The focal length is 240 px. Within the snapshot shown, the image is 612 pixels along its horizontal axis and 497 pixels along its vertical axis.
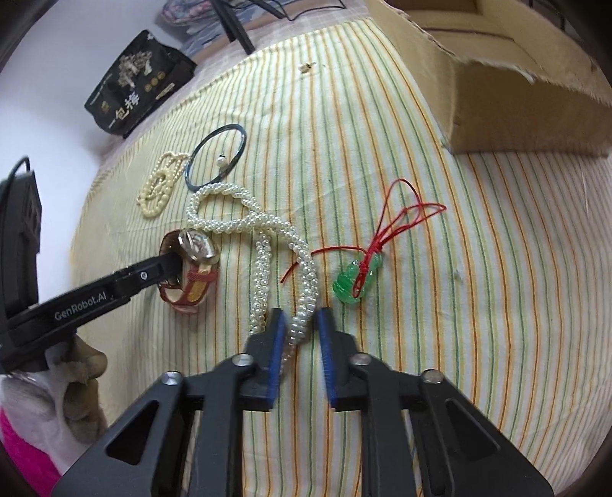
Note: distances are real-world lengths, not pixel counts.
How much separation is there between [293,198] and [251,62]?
8.78 inches

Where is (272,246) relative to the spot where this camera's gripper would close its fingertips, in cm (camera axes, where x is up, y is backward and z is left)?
(4.1, -0.9, 1.8)

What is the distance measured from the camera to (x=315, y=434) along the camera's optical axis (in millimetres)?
101

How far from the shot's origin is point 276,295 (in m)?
0.13

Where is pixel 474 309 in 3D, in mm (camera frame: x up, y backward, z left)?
(-26, -86, -81)

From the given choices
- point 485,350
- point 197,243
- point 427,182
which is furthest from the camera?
point 197,243

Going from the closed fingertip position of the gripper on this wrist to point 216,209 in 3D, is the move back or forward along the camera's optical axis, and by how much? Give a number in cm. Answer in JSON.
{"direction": "forward", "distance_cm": 3.6}

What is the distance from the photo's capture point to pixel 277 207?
0.14 m

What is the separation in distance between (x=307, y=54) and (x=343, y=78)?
7.7 cm

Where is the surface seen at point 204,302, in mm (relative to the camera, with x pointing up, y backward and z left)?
(-34, -150, 67)

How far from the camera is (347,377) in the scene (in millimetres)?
67

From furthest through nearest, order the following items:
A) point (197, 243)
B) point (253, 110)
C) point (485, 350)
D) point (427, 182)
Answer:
point (253, 110) > point (197, 243) > point (427, 182) > point (485, 350)

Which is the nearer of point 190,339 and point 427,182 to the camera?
point 427,182

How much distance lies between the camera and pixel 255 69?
20.6 cm

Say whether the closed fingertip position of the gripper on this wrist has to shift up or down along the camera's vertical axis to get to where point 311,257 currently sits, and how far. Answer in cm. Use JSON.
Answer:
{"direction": "up", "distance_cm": 3.5}

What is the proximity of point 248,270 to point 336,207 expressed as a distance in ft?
0.21

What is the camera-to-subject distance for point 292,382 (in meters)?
0.11

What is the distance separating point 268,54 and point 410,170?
235 millimetres

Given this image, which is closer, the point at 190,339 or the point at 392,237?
the point at 392,237

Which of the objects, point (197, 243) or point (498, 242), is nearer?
point (498, 242)

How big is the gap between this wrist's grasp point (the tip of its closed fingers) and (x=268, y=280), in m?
0.03

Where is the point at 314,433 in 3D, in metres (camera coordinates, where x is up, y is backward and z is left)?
(-0.098, -0.101, -0.007)

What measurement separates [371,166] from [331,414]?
0.14 m

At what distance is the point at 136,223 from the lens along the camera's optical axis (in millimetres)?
223

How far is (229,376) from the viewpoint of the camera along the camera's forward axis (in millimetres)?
61

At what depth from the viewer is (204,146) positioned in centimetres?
19.6

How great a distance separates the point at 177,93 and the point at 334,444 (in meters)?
0.50
